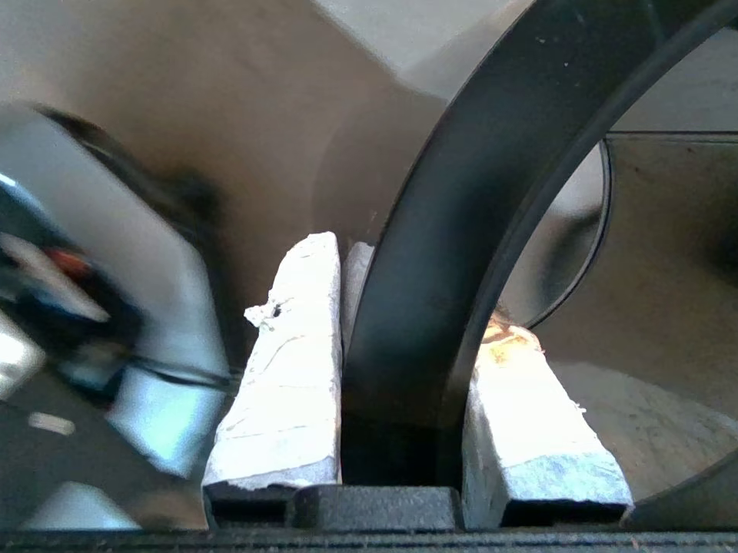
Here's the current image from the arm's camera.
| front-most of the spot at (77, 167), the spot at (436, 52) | spot at (77, 167) |
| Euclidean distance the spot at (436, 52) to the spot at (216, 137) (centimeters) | 36 |
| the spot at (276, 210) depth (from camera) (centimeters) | 78 |
